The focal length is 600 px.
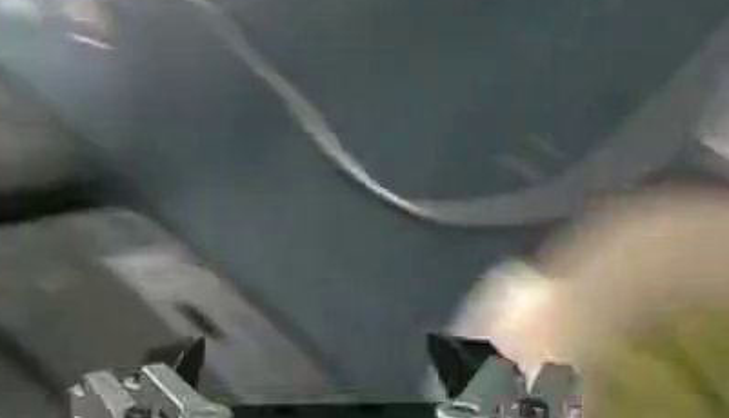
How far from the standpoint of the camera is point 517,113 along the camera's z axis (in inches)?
21.99

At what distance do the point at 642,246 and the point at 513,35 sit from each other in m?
0.21

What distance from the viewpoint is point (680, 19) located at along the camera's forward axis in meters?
0.47

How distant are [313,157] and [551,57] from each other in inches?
12.03

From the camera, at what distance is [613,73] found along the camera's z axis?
1.644 feet

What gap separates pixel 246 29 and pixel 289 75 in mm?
97

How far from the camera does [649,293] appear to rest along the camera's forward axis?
507mm

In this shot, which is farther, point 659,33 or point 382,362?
point 382,362

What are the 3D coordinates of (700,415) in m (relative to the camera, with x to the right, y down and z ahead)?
(0.241, 0.149, 0.461)

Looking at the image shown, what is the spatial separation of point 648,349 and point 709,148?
0.16 metres

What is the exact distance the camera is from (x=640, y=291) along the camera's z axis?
1.671 feet

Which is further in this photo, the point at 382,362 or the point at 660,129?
the point at 382,362

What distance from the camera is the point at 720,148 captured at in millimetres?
465

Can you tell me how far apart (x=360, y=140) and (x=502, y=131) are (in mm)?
172

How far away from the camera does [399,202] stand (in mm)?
663

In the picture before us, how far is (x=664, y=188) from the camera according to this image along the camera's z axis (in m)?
0.49

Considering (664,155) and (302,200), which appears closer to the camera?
(664,155)

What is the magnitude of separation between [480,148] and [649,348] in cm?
22.1

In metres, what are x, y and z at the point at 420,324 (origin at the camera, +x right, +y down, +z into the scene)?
(0.059, 0.126, 0.666)

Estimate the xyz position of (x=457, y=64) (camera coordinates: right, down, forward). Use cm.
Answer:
(8.6, -13.8, 58.7)

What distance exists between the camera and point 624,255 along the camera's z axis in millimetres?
509
